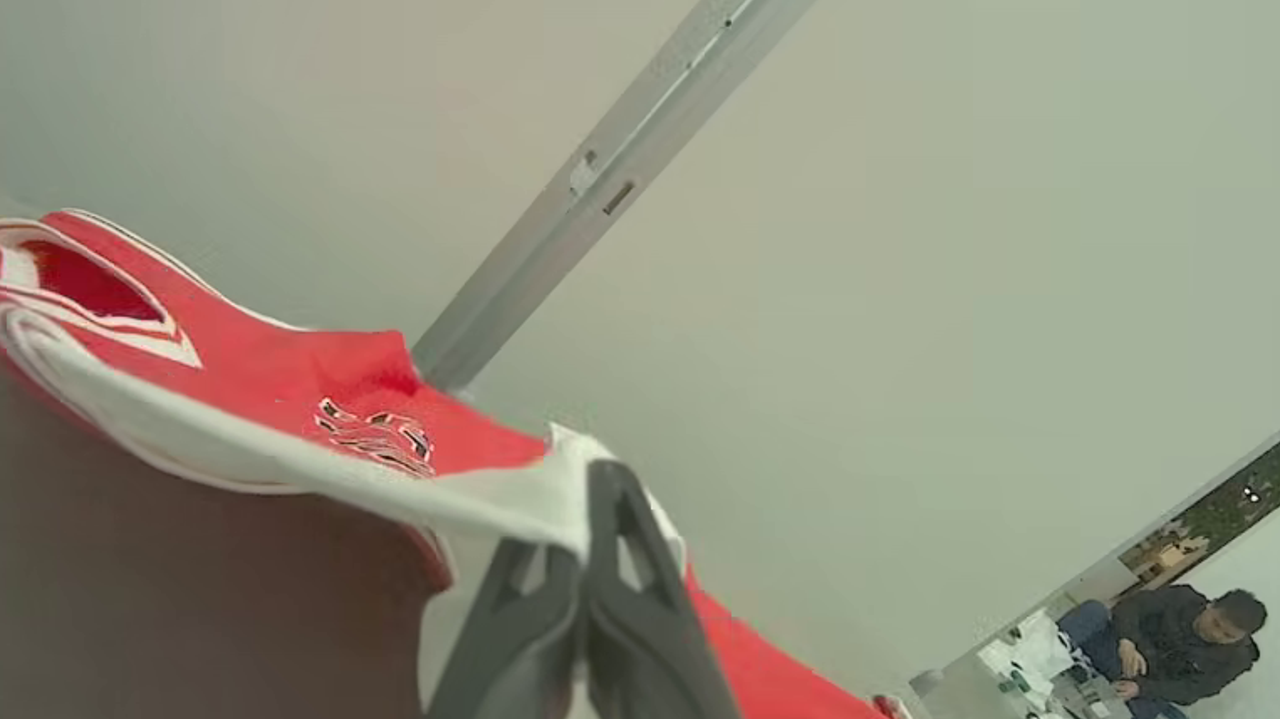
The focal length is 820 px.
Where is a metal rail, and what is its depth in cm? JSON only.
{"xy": [646, 119], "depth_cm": 69.1}
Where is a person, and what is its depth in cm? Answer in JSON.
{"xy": [1180, 647], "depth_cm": 291.7}
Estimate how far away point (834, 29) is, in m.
0.68
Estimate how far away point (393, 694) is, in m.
0.29
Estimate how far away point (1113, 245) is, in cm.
87.7
